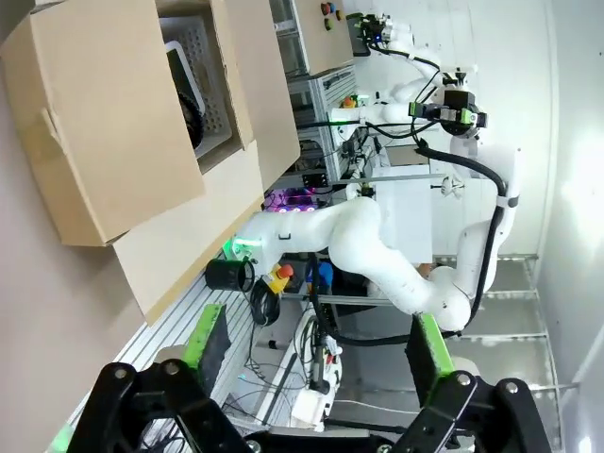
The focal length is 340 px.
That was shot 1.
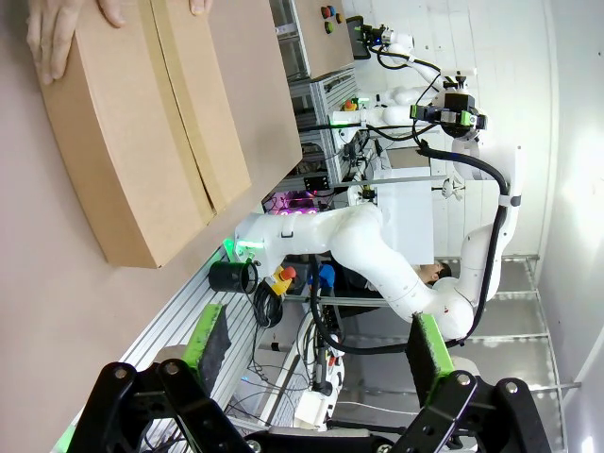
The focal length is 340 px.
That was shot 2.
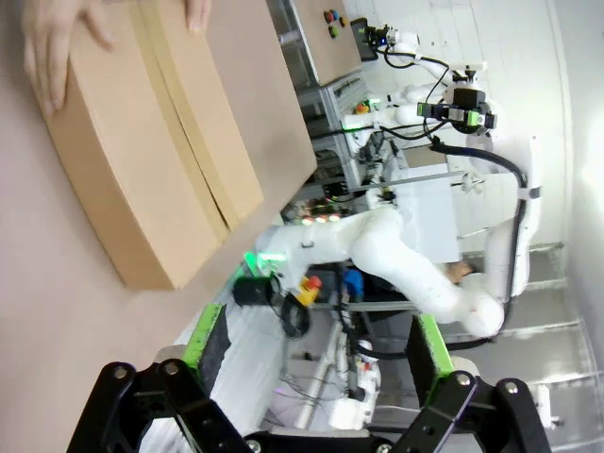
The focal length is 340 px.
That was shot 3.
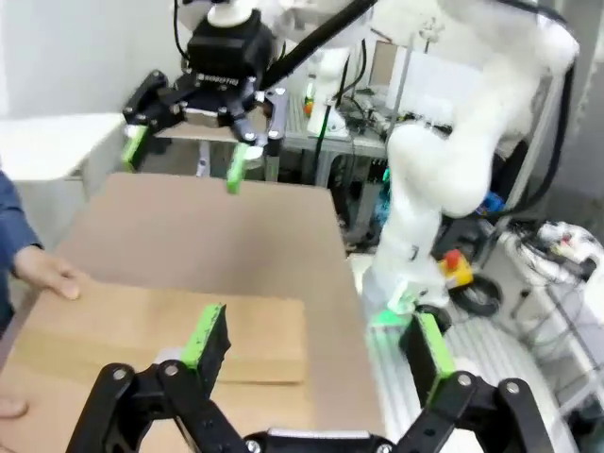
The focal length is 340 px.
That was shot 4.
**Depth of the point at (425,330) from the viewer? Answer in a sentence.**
The range from the camera to the point at (425,330) is 0.12 m.

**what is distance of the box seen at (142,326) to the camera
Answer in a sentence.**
Measured from the camera, the box seen at (142,326) is 0.35 m away.

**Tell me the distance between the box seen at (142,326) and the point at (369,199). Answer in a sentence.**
From the box seen at (142,326) to the point at (369,199) it is 1.68 m.

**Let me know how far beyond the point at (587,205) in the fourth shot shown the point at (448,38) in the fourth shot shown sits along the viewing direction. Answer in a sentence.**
Relative to the camera, the point at (448,38) in the fourth shot shown is deeper than the point at (587,205) in the fourth shot shown by 0.62 m.

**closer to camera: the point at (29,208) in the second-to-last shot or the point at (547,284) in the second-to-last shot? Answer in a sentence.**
For the point at (29,208) in the second-to-last shot versus the point at (547,284) in the second-to-last shot, closer to the camera is the point at (29,208) in the second-to-last shot.

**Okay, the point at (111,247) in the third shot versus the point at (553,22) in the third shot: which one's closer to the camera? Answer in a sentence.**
Looking at the point at (111,247) in the third shot and the point at (553,22) in the third shot, what sits nearer the lens is the point at (111,247) in the third shot.

